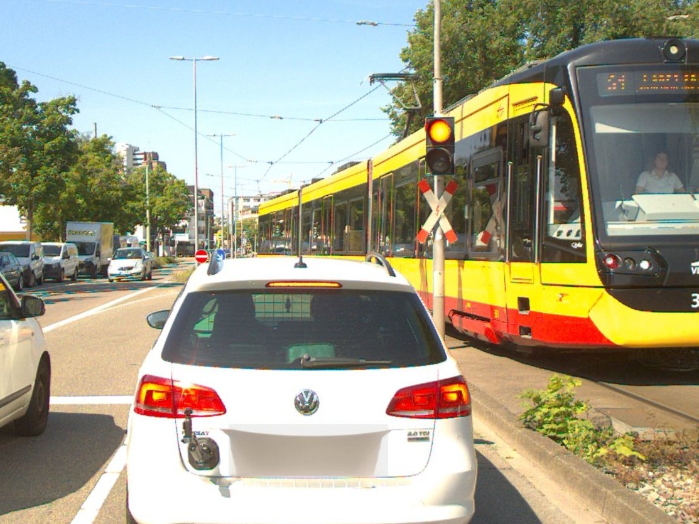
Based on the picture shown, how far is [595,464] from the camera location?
670 centimetres

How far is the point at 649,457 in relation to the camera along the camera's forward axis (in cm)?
754

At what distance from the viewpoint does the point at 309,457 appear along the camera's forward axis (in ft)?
15.0

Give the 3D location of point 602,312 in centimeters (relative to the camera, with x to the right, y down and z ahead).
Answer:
(272, 51, 1115)

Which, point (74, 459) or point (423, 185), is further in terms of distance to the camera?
point (423, 185)

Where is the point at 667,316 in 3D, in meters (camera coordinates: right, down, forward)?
(3.42, 0.56, 11.22)

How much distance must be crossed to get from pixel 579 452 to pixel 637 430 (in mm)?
974

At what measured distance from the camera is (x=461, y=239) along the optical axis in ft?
44.9

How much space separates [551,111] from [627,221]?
1.55 metres

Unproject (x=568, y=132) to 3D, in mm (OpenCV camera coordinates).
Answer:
(2514, -1432, 11848)

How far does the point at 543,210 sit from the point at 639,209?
106cm

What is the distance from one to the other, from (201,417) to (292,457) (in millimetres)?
477

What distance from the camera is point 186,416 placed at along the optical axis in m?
4.44

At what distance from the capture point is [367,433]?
4465mm

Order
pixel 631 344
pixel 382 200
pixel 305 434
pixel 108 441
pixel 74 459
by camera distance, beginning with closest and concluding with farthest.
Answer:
1. pixel 305 434
2. pixel 74 459
3. pixel 108 441
4. pixel 631 344
5. pixel 382 200

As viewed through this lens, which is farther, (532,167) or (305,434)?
(532,167)

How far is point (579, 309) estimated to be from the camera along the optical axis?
35.0 feet

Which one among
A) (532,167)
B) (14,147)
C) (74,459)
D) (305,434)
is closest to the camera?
(305,434)

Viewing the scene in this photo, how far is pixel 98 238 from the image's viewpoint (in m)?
58.0

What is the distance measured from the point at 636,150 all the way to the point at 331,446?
928 centimetres

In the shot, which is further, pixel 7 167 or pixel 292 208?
pixel 7 167

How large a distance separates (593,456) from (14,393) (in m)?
4.03

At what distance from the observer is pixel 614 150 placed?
1279cm
